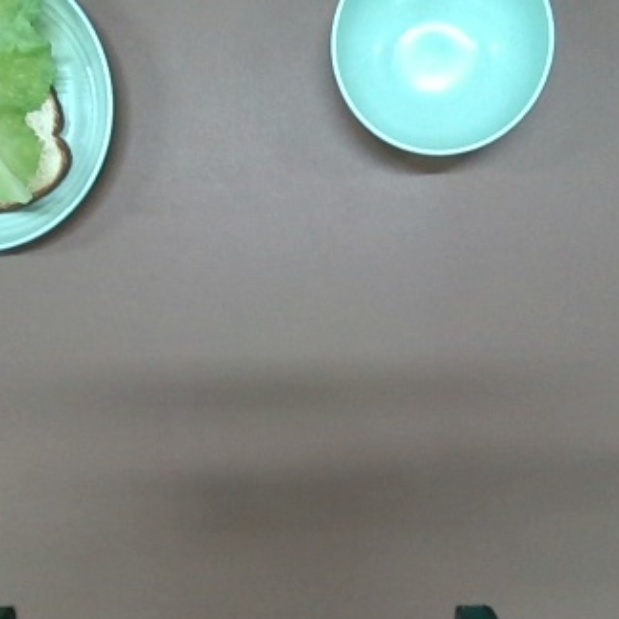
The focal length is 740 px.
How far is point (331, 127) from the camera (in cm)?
51.3
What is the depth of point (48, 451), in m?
0.555
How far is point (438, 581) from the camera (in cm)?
55.8
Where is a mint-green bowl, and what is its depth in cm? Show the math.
Pixel: (442, 39)
Edge pixels: (331, 41), (553, 41)
Size in pixels = 553 − 331 = 222 px
Physical size ≈ 13.5 cm
Distance from the camera = focal length × physical size / size in pixels = 740 × 13.5 / 222 = 45.0 cm
